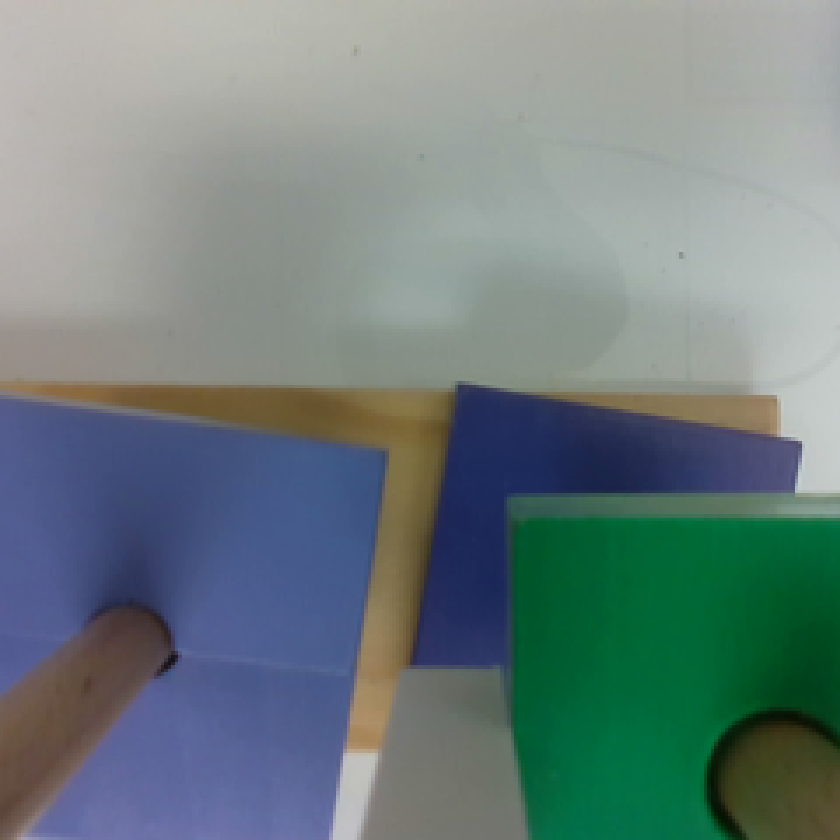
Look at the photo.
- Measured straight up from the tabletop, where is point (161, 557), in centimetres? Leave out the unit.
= 9.0
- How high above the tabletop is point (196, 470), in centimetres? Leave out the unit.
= 9.0
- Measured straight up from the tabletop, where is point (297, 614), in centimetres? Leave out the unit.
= 8.8
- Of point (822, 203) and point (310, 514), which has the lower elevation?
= point (822, 203)
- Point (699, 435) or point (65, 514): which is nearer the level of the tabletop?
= point (699, 435)
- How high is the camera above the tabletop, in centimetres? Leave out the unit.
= 27.4
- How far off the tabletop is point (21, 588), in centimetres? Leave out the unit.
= 9.0
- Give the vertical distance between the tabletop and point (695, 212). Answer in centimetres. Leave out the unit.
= 0.0
